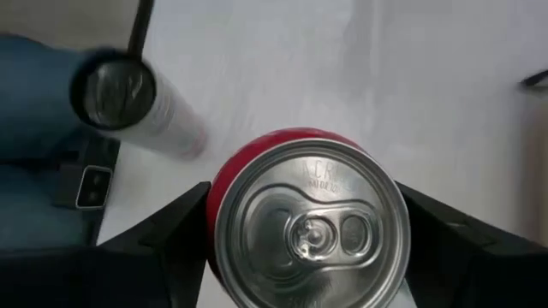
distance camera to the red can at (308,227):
3 in
